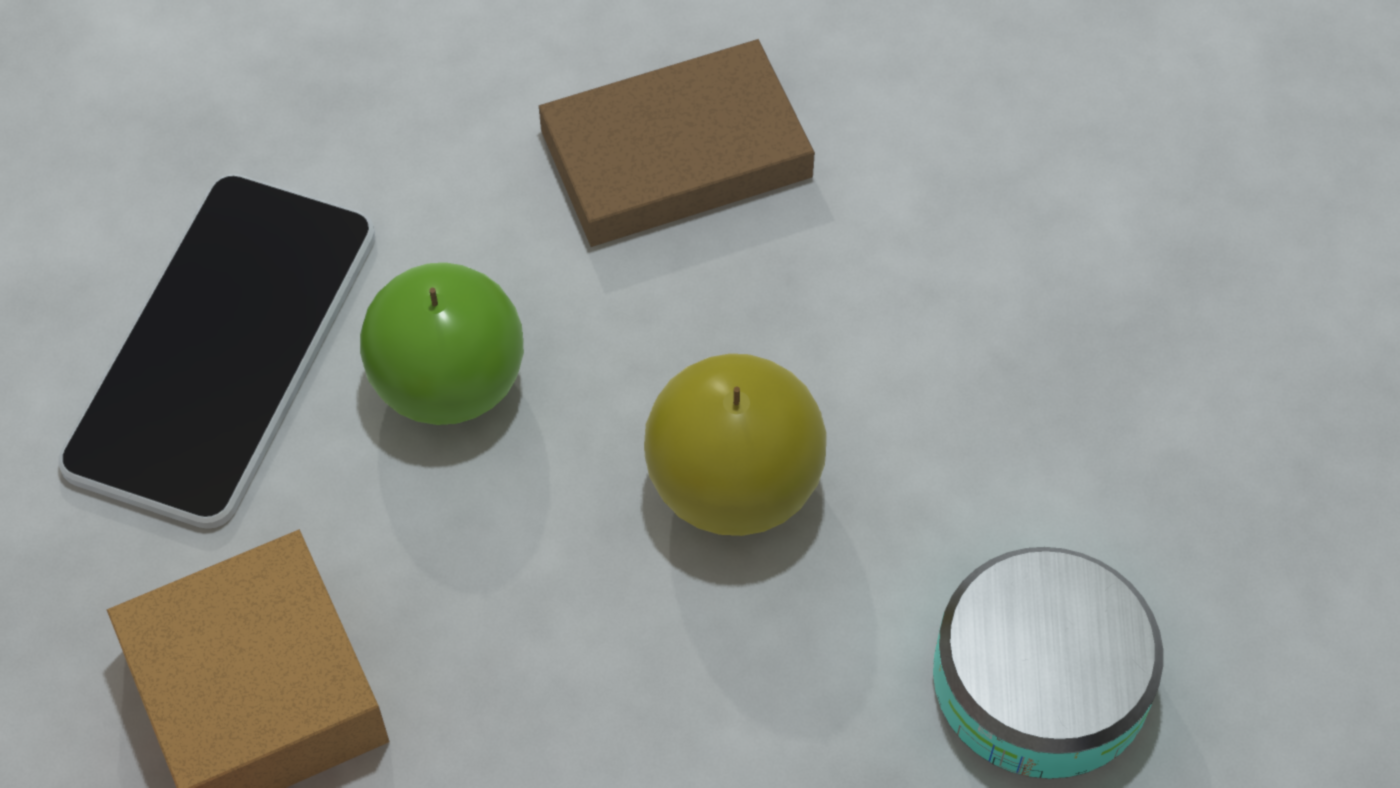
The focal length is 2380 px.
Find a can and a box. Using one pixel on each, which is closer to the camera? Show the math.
Can: pixel (1047, 662), depth ≈ 89.7 cm
Box: pixel (676, 142), depth ≈ 103.5 cm
Comparison: 89.7 < 103.5
Closer: can
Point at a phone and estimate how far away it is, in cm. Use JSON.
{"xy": [218, 351], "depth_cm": 99.6}
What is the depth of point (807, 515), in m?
0.97
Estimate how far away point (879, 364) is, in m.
1.00
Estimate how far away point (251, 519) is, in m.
0.97
